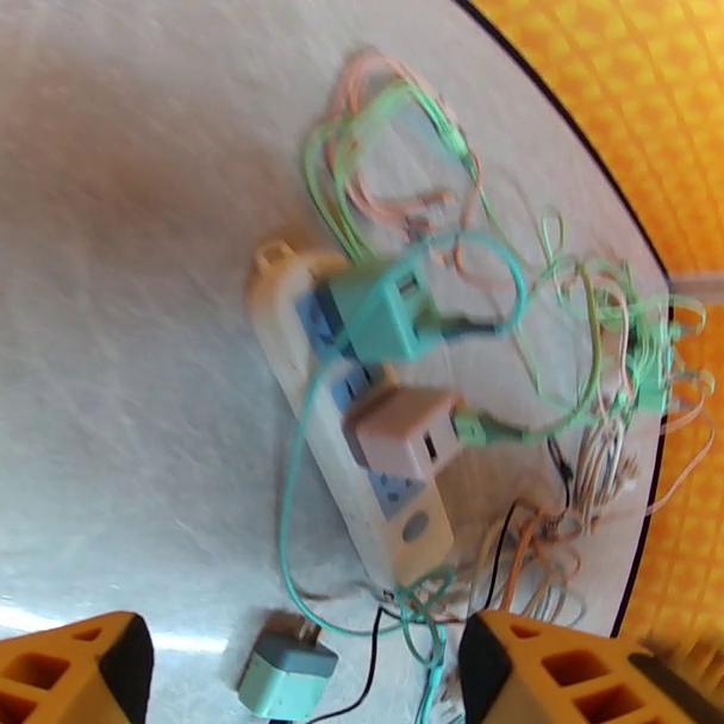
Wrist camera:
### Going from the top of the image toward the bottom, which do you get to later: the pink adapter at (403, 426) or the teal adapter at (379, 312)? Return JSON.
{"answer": "the pink adapter"}

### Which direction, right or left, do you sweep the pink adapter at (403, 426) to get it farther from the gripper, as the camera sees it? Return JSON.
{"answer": "right"}

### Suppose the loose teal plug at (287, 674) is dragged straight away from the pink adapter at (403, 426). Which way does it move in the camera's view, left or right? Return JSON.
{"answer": "left"}

